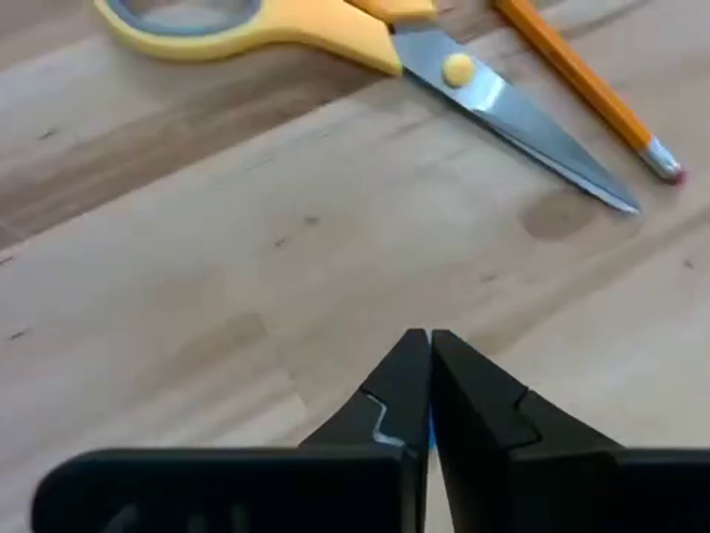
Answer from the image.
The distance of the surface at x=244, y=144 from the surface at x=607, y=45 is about 0.128 m.
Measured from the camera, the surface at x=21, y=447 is 0.150 m away.
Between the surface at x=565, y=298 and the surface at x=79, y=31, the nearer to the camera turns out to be the surface at x=79, y=31.
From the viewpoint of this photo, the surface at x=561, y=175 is 0.162 m away.
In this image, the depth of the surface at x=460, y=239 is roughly 0.159 m.
